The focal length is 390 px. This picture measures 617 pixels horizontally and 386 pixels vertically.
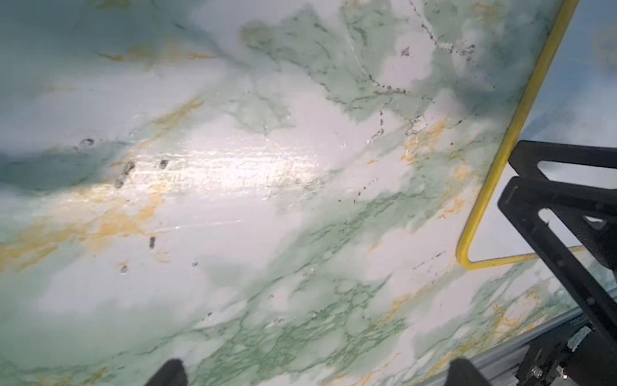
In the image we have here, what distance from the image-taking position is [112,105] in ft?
0.455

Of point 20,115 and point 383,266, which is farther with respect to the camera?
point 383,266

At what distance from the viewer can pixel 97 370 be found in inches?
7.17

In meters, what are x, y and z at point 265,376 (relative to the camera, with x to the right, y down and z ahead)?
(-0.026, 0.106, 0.250)

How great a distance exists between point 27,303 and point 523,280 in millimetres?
418

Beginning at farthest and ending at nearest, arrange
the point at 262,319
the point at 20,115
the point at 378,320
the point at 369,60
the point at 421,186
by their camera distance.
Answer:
the point at 378,320, the point at 421,186, the point at 262,319, the point at 369,60, the point at 20,115

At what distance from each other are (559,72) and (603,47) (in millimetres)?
46

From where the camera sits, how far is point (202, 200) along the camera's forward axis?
0.574 ft

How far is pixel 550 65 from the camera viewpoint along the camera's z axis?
27.0 cm

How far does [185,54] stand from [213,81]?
0.015 m

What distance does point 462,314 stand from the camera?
36.4 cm

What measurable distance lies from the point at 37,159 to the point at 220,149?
0.066m

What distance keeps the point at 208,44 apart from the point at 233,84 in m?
0.019

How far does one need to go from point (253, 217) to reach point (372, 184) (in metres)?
0.077

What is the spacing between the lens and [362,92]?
0.647 feet

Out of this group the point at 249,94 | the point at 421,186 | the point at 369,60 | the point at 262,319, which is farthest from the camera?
the point at 421,186

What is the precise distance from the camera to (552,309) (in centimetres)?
48.4

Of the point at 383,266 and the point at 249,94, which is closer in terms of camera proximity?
the point at 249,94

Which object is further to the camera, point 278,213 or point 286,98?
point 278,213

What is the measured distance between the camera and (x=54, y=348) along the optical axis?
167 mm

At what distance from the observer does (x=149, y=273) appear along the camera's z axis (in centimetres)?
17.6

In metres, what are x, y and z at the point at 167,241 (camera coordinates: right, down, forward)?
(-0.063, 0.019, 0.174)

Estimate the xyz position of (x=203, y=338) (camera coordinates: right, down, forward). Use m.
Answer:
(-0.055, 0.070, 0.209)
